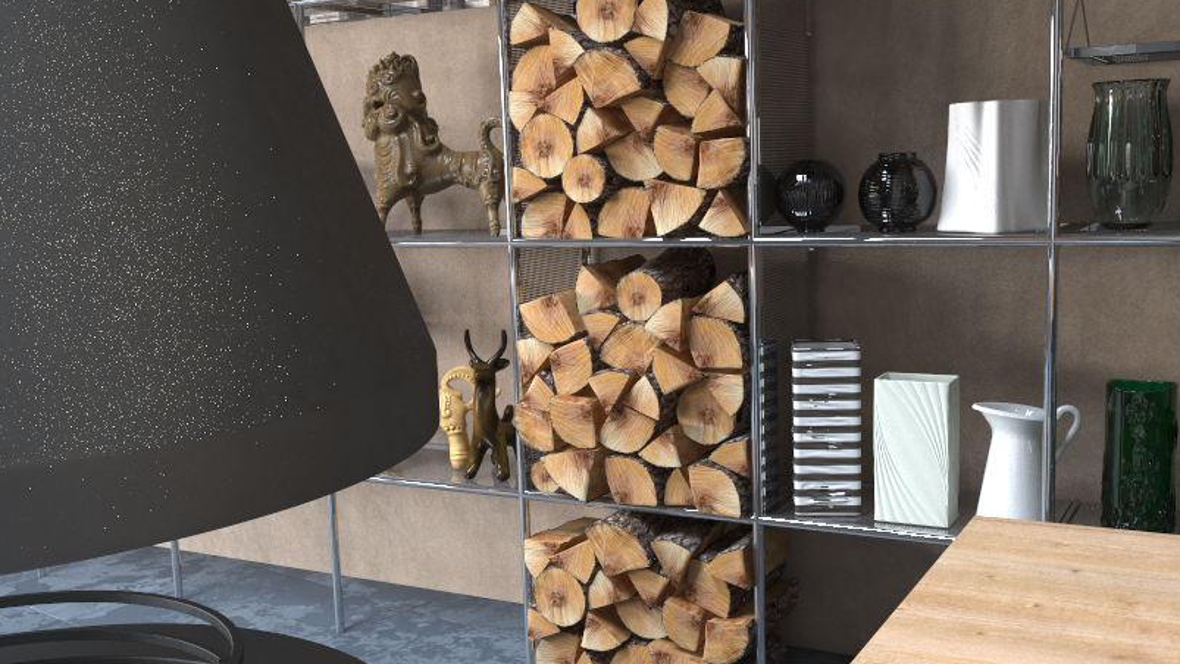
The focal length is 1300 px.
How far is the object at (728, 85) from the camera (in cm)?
270.2
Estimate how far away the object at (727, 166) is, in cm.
272.2
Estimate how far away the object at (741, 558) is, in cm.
284.8
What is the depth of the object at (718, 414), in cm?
285.1
